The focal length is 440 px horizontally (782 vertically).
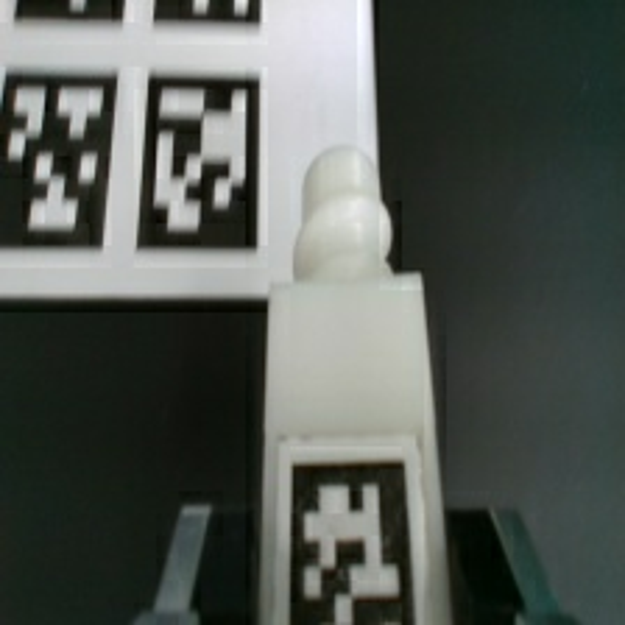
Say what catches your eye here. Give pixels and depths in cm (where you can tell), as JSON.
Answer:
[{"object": "held leg", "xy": [347, 364]}, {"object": "marker board", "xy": [140, 140], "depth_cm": 18.5}]

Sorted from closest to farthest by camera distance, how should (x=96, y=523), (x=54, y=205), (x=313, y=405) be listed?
(x=313, y=405), (x=96, y=523), (x=54, y=205)

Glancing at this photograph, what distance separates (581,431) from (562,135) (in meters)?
0.072

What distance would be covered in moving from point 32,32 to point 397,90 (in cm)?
16.1

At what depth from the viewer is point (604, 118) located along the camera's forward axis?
0.194 m

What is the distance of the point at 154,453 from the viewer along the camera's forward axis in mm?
162

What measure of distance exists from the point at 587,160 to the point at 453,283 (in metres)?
0.069

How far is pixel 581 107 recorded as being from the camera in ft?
0.638

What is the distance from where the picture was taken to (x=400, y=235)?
18.0 centimetres

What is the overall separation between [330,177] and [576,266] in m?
0.135

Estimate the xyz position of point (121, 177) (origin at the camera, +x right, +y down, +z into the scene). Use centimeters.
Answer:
(-8.0, -3.0, 18.2)

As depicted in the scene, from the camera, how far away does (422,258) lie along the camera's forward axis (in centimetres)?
17.9

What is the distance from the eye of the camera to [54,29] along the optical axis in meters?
0.194

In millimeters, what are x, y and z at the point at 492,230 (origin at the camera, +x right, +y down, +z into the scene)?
(72, -18, 182)

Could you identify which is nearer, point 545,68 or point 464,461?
point 464,461

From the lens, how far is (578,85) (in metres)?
0.196

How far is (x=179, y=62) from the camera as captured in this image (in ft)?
0.632

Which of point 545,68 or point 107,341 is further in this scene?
point 545,68
